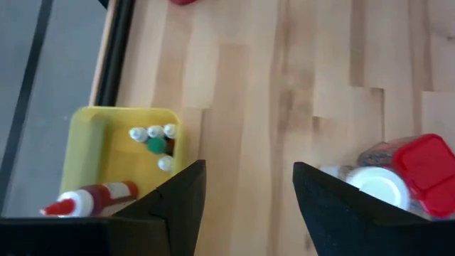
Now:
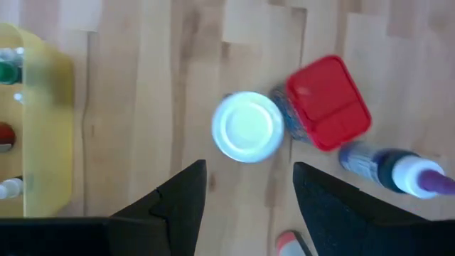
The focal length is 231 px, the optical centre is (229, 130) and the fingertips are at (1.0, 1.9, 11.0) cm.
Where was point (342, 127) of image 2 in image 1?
[451, 195]
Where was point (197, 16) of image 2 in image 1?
[291, 95]
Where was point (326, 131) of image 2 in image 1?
[437, 198]
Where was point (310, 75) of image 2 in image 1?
[415, 151]
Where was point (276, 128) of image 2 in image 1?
[404, 198]
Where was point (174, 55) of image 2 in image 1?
[272, 127]
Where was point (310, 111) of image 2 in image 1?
[419, 181]
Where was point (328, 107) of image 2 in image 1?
[436, 178]
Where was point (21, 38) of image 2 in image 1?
[176, 120]
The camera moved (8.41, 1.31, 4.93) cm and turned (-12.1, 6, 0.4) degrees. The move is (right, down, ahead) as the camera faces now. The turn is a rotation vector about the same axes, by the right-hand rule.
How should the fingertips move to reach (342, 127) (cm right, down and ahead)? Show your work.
Match in image 1: (451, 195)
Lens distortion: small
Without the rotation = (451, 195) rotated by (12.1, -6, -0.4) degrees = (403, 140)
Disparity in x = 403 − 342 = 61 px
Pixels from centre = 403 − 229 = 174 px
Depth = (focal length × move right − pixels from centre × move ahead) / disparity = (231 × 8.41 − 174 × 4.93) / 61 = (1942.71 − 857.82) / 61 = 1084.89 / 61 = 17.8 cm
Right of the camera = (x − centre x) × depth / focal length = (342 − 229) × 17.8 / 231 = 8.7 cm
Down from the camera = (y − centre y) × depth / focal length = (127 − 130) × 17.8 / 231 = -0.2 cm
Offset = (right, down, depth) − fingertips = (8.7, -0.2, 17.8) − (1.0, 1.9, 11.0) = (7.7, -2.1, 6.8) cm
Would the fingertips close on that exact spot? no
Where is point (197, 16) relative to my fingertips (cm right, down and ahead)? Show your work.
Match in image 1: (291, 95)
Lens distortion: small
Without the rotation = (291, 95) rotated by (12.1, -6, -0.4) degrees = (268, 44)
Disparity in x = 268 − 197 = 71 px
Pixels from centre = 268 − 229 = 39 px
Depth = (focal length × move right − pixels from centre × move ahead) / disparity = (231 × 8.41 − 39 × 4.93) / 71 = (1942.71 − 192.27) / 71 = 1750.44 / 71 = 24.7 cm
Right of the camera ≈ -3.5 cm
Down from the camera ≈ -12.3 cm
Offset = (right, down, depth) − fingertips = (-3.5, -12.3, 24.7) − (1.0, 1.9, 11.0) = (-4.5, -14.2, 13.7) cm
Would the fingertips close on that exact spot? no
